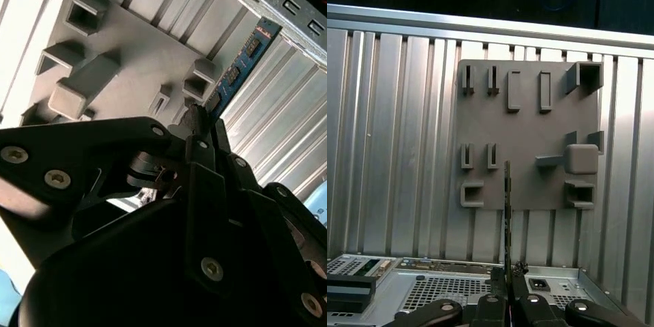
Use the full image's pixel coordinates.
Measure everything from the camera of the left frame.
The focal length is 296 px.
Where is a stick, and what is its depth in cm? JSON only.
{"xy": [244, 64], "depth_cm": 14.8}
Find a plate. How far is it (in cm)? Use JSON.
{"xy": [132, 54], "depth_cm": 36.7}
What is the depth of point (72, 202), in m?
0.073
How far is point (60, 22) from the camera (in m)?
0.351
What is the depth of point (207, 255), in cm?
7.1
